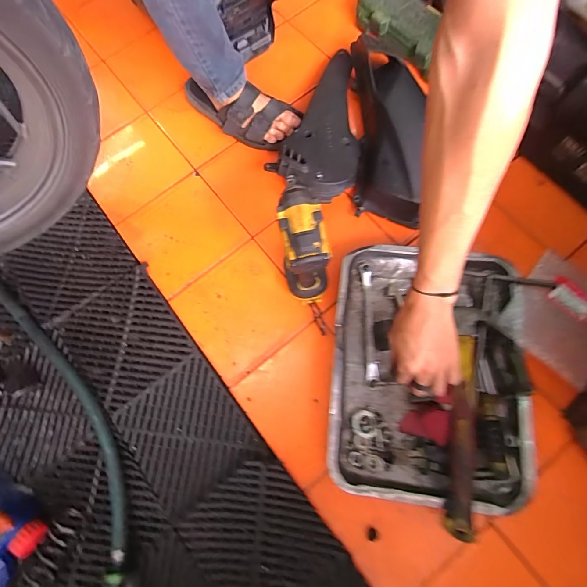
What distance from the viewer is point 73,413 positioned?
1.896ft

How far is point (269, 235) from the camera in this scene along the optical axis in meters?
0.643

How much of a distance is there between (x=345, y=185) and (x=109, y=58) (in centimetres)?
65.3

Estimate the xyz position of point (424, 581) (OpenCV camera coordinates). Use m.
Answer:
(0.183, 0.403, 0.472)

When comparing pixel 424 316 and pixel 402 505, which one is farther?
pixel 402 505

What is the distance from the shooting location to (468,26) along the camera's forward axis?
22.2cm

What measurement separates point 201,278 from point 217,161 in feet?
0.838

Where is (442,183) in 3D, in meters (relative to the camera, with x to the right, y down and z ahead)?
(0.131, -0.096, 0.296)

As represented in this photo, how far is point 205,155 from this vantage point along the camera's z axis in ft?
2.674

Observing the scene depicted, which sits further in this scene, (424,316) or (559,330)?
(559,330)

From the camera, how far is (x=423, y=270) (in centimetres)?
36.9

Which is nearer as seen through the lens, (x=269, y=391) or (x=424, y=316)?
(x=424, y=316)

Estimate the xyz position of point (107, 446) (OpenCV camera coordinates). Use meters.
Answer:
(-0.295, 0.243, 0.536)

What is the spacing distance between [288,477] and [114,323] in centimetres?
40.6

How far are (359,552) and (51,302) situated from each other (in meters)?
0.670

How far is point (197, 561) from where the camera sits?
1.640 feet

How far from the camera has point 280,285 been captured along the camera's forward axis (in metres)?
0.619

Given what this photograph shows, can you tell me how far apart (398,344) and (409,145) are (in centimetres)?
36.5

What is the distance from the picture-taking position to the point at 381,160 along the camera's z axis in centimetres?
61.2

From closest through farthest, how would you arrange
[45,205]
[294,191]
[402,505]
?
[294,191] < [402,505] < [45,205]

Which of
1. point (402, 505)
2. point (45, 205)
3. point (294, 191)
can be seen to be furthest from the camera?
point (45, 205)

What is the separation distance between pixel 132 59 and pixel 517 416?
1081mm

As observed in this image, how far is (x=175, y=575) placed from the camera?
49.4 centimetres
